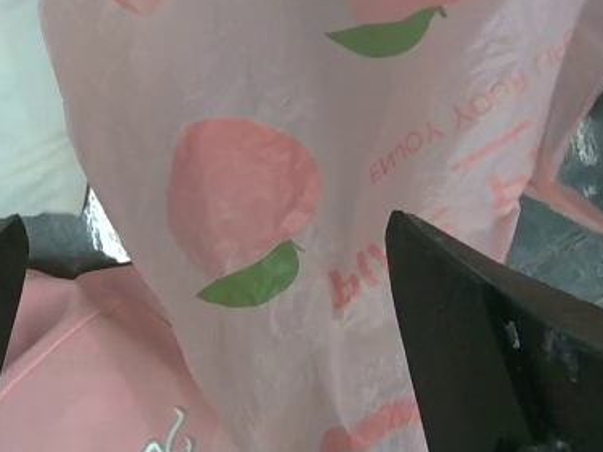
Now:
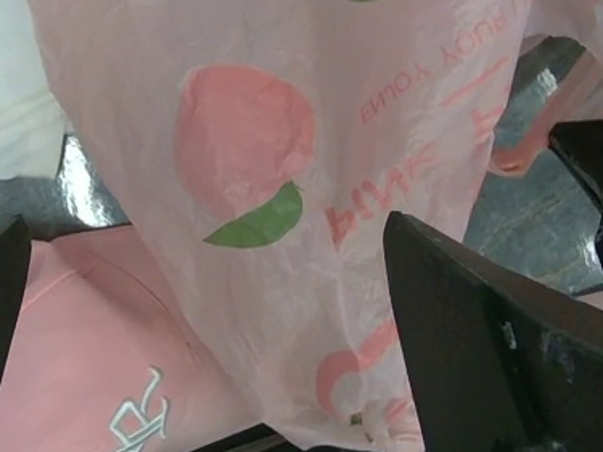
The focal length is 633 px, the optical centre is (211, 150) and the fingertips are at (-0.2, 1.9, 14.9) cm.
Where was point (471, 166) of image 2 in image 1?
[491, 238]
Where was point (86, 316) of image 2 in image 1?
[111, 356]
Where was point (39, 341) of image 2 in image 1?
[63, 380]
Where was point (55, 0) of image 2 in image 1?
[65, 50]
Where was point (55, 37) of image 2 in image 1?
[65, 85]
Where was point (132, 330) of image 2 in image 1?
[157, 370]
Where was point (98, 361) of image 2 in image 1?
[124, 401]
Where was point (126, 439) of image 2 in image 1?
out of view
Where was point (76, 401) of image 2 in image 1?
[101, 442]
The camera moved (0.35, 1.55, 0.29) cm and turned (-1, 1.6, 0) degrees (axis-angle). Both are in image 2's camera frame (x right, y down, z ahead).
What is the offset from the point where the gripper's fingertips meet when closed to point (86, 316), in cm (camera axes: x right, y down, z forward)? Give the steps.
In image 1: (111, 356)
Lens distortion: small
Corrected for the turn = (111, 356) rotated by (1, -1.6, 0) degrees = (93, 345)
Disparity in y = 345 - 316 = 29 px
Pixels from centre = 345 - 150 = 195 px
Depth = (focal length · move down - pixels from centre · move ahead) / disparity = (633 · 1.55 - 195 · 0.29) / 29 = (981.15 - 56.55) / 29 = 924.6 / 29 = 31.9 cm
Right of the camera = (x - centre x) · depth / focal length = (86 - 211) · 31.9 / 633 = -6.3 cm
Down from the camera = (y - centre y) · depth / focal length = (316 - 150) · 31.9 / 633 = 8.4 cm
From the fingertips = (right, down, depth) - fingertips = (-6.3, 8.4, 31.9) - (-0.2, 1.9, 14.9) = (-6.1, 6.5, 17.0) cm
Would the fingertips close on that exact spot? no
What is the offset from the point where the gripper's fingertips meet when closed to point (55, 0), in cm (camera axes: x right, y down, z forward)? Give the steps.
In image 1: (65, 50)
Lens distortion: small
Corrected for the turn = (65, 50) rotated by (1, -1.6, 0) degrees = (46, 38)
Disparity in y = 38 - 0 = 38 px
Pixels from centre = 38 - 150 = -112 px
Depth = (focal length · move down - pixels from centre · move ahead) / disparity = (633 · 1.55 - (-112) · 0.29) / 38 = (981.15 - (-32.48)) / 38 = 1013.63 / 38 = 26.7 cm
Right of the camera = (x - centre x) · depth / focal length = (55 - 211) · 26.7 / 633 = -6.6 cm
Down from the camera = (y - centre y) · depth / focal length = (0 - 150) · 26.7 / 633 = -6.3 cm
From the fingertips = (right, down, depth) - fingertips = (-6.6, -6.3, 26.7) - (-0.2, 1.9, 14.9) = (-6.4, -8.2, 11.8) cm
Would the fingertips close on that exact spot? no
